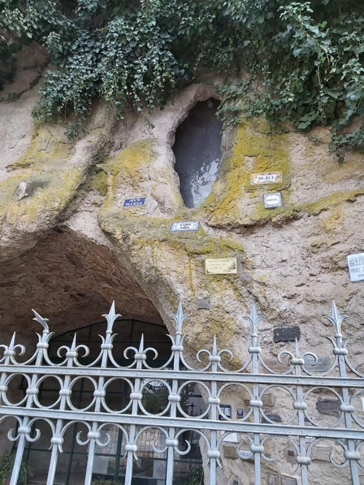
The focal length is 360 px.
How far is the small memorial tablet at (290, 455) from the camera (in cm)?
232.8
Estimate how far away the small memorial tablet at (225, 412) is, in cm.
261.9
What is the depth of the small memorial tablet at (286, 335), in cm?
260.4
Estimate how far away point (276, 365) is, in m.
2.562
